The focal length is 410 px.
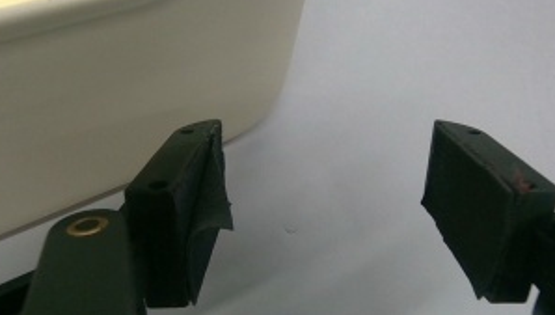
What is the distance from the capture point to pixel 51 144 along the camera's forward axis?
0.342 ft

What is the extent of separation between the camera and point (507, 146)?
0.173 m

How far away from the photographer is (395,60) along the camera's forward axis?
188 millimetres

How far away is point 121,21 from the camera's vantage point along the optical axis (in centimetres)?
8.0

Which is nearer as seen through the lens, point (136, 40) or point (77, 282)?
point (77, 282)

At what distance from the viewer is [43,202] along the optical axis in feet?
0.415

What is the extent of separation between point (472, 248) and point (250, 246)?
0.078 metres

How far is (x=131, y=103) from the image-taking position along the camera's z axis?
0.105 metres

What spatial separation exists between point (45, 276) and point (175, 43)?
0.055m

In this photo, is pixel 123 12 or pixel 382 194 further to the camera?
pixel 382 194

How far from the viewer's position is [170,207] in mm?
77

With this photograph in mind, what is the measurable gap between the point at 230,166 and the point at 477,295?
98 millimetres

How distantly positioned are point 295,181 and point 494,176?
0.278ft

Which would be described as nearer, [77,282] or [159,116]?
[77,282]

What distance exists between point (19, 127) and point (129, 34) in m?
0.034

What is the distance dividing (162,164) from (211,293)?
65 mm

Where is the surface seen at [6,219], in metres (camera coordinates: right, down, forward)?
(-0.080, 0.018, 0.125)

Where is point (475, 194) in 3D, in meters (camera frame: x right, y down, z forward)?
(0.043, 0.008, 0.085)

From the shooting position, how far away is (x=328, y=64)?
18.3 centimetres

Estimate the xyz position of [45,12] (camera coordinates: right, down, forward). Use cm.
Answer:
(-3.8, -2.4, 7.0)

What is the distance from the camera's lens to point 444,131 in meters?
0.099

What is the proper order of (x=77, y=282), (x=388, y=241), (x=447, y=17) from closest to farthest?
(x=77, y=282)
(x=388, y=241)
(x=447, y=17)

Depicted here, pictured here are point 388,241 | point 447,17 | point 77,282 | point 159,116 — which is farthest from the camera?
point 447,17
